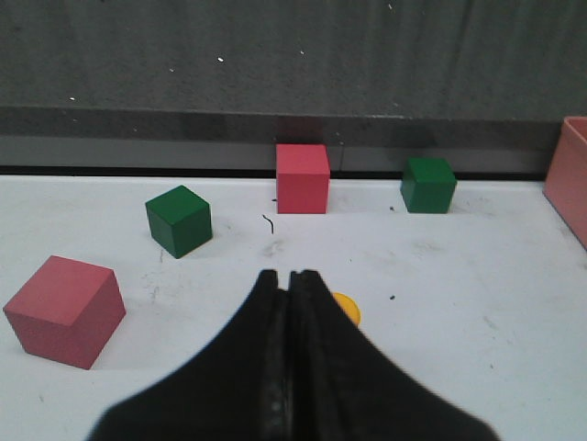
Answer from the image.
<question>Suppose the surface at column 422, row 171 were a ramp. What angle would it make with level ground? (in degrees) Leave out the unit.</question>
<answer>3</answer>
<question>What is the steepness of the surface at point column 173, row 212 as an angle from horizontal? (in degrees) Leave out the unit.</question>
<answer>1</answer>
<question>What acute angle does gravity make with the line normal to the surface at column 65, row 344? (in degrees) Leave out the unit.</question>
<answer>89</answer>
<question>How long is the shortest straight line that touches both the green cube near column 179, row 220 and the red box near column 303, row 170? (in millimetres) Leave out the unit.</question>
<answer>83</answer>
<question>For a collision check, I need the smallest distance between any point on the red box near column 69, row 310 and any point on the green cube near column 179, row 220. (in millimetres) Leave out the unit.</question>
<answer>76</answer>
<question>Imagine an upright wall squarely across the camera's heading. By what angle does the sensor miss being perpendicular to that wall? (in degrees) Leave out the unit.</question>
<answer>49</answer>
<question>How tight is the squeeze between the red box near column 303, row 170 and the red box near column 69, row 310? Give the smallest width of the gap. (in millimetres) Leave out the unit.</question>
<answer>200</answer>
